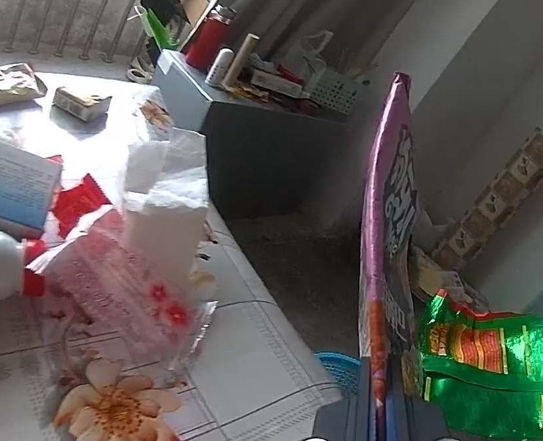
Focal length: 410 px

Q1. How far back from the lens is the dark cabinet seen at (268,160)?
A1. 1240 mm

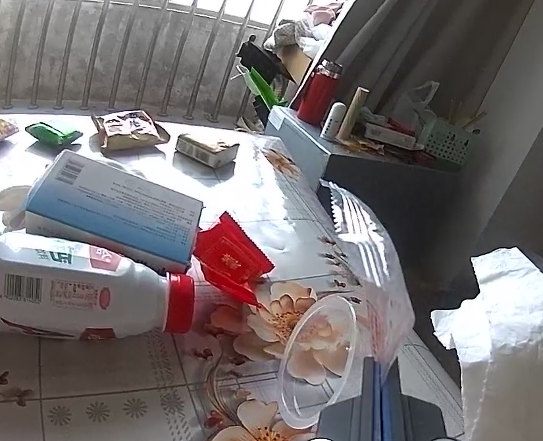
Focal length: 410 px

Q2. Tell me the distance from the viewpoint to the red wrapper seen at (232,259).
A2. 350 mm

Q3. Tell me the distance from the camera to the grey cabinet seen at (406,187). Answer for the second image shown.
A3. 1157 mm

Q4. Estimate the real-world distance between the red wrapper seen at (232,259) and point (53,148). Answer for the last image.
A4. 319 mm

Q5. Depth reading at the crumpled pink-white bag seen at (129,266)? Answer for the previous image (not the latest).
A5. 291 mm

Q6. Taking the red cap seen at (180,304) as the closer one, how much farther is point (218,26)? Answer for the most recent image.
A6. 1706 mm

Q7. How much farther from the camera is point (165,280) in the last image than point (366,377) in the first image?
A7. 160 mm

